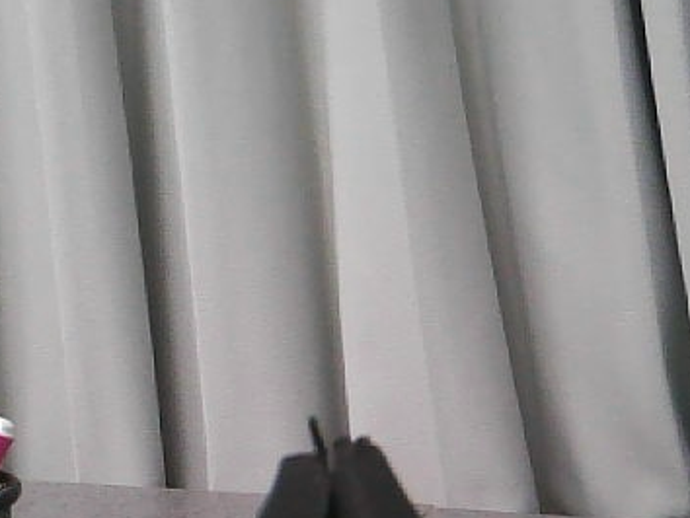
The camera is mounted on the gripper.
Which is farther away in this picture, the surface at column 63, row 439 or the surface at column 570, row 273?
The surface at column 63, row 439
Is the gap between the camera and the surface at column 412, row 113 smaller than 0.28 metres? Answer yes or no.
No
What's farther from the viewpoint: the surface at column 605, row 213 or the surface at column 139, row 110?
The surface at column 139, row 110
Tell me the distance from the viewpoint to the surface at column 32, row 411. Measure in meters. A rough figure will do.
0.81 metres
